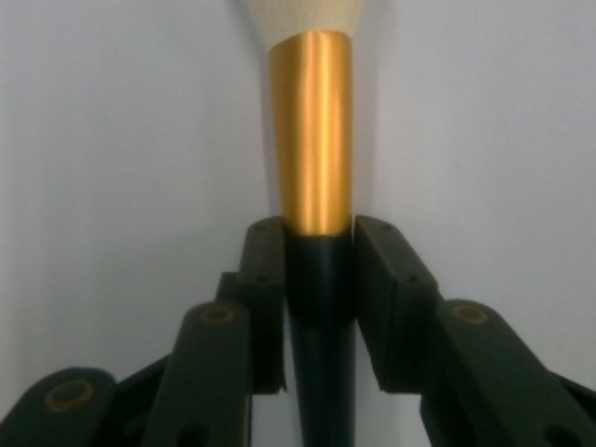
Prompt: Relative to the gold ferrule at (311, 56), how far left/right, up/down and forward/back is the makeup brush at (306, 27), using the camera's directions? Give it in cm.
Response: Left 0.1 centimeters, up 0.7 centimeters and forward 0.2 centimeters.

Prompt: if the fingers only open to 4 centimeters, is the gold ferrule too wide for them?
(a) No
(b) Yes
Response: a

